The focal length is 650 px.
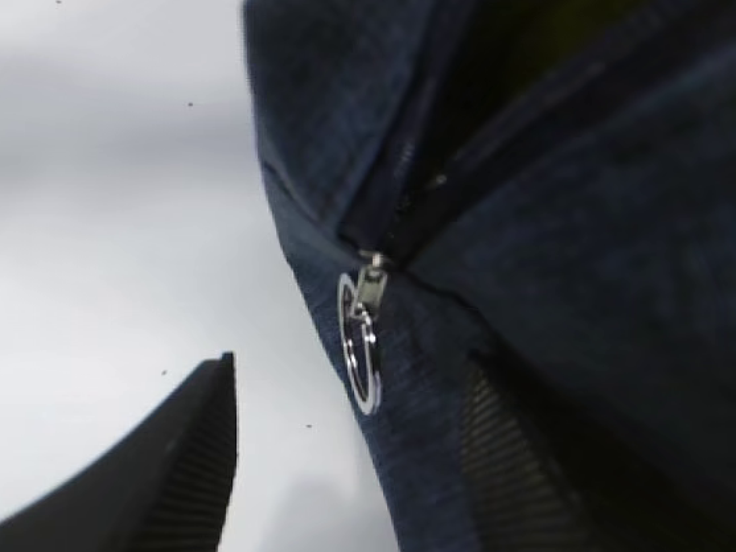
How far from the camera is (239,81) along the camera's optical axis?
0.873 ft

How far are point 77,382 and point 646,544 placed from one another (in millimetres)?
180

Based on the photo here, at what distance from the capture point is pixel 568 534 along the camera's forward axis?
7.2cm

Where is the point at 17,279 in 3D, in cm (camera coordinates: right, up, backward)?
(-11.6, -0.1, -21.4)

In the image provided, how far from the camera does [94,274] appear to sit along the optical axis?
0.720ft

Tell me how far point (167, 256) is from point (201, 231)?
1.5 cm

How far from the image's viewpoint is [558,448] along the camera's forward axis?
0.282 ft

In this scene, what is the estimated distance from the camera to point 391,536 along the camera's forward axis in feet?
0.62

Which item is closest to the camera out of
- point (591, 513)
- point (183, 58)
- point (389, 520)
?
point (591, 513)

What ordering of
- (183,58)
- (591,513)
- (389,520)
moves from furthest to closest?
(183,58), (389,520), (591,513)

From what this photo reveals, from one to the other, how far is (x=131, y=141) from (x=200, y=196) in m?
0.04

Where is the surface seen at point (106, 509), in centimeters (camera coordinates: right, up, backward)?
(-2.9, -2.6, -7.2)

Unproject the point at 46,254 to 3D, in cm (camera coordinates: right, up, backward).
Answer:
(-10.9, 0.7, -22.0)

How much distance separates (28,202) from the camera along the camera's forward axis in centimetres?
22.6

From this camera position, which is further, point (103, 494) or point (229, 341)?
point (229, 341)

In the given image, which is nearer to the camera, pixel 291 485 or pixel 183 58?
pixel 291 485

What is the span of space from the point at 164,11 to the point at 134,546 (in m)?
0.26

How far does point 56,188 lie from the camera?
0.757 feet

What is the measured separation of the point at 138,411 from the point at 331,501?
2.54 inches

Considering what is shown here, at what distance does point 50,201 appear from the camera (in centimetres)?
22.8

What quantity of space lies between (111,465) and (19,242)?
6.53 inches

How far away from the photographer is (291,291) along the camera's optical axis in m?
0.22

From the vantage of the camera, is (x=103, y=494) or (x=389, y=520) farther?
(x=389, y=520)
